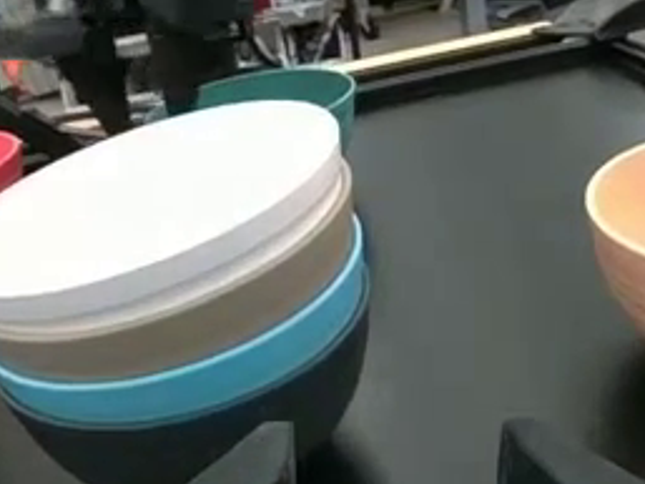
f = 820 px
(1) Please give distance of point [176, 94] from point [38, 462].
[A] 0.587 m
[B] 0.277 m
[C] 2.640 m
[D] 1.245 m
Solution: B
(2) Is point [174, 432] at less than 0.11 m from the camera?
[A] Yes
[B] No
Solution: B
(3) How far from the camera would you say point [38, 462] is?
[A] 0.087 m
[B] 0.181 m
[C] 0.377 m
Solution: C
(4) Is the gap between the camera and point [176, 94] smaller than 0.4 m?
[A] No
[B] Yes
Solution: A
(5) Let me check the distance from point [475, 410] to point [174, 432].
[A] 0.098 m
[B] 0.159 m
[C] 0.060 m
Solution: B
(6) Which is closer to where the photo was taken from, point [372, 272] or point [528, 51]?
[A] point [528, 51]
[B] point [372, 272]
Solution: B
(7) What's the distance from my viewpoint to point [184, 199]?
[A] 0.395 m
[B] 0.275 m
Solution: B
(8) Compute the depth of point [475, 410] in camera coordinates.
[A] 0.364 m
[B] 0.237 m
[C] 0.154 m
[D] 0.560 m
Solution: A
